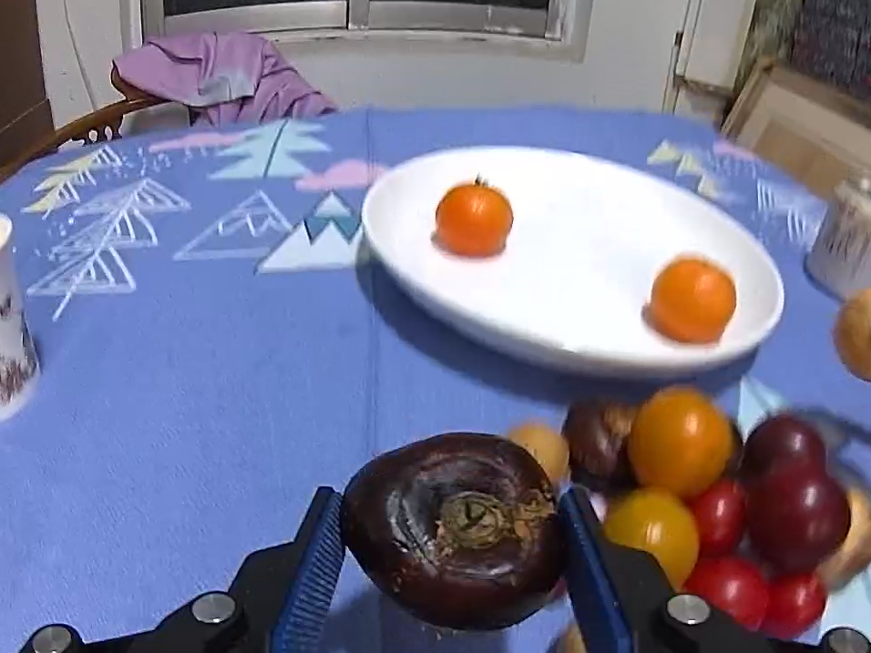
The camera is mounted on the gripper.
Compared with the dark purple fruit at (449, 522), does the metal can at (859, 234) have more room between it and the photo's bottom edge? yes
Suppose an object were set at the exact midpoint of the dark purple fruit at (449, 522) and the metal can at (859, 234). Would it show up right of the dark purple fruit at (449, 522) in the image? yes
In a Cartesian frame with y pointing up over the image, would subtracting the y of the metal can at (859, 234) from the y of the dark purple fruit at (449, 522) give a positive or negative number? negative
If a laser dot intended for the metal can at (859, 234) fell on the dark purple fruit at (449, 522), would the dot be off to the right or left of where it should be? left
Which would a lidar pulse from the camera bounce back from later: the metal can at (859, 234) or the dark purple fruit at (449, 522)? the metal can
